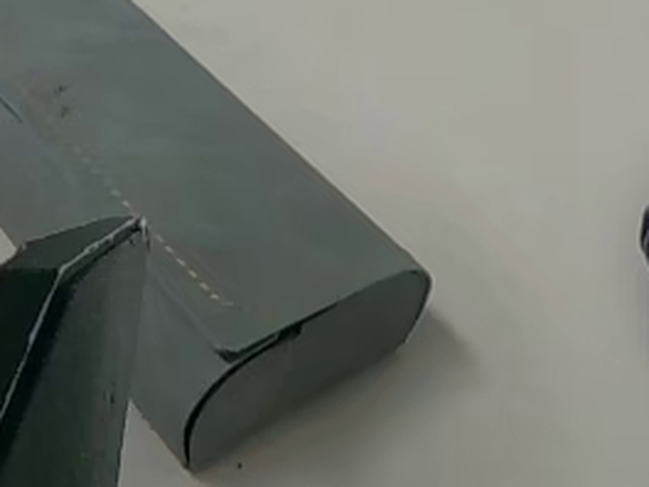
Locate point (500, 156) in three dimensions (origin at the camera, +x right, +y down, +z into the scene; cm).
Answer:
(4.6, -2.3, 25.7)

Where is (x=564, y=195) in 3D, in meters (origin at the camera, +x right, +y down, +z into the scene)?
(0.061, -0.013, 0.253)

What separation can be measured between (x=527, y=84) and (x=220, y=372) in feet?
0.548

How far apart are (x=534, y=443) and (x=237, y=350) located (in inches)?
2.80

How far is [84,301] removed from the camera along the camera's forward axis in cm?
8.1

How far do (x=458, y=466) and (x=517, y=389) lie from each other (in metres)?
0.024

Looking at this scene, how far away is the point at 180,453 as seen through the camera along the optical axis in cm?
16.8

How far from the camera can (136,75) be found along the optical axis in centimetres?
20.1

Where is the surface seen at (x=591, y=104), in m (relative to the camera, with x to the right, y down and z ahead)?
(0.079, -0.041, 0.288)

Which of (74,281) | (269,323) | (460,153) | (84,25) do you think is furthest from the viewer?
(460,153)

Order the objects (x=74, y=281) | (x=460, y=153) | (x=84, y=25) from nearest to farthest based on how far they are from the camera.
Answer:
(x=74, y=281) → (x=84, y=25) → (x=460, y=153)

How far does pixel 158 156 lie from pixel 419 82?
0.364 ft

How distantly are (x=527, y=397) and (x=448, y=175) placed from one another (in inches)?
2.52

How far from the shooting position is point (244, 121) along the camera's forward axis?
0.198 metres

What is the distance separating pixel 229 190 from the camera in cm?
18.1

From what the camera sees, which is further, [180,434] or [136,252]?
[180,434]

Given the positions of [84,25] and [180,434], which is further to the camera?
[84,25]

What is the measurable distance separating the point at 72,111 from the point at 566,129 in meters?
0.147

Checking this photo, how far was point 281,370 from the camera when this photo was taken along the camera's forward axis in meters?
0.170

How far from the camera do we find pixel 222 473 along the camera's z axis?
0.175 m

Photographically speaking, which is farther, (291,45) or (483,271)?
(291,45)

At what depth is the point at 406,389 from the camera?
0.197 m

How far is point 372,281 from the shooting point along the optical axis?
0.173 m
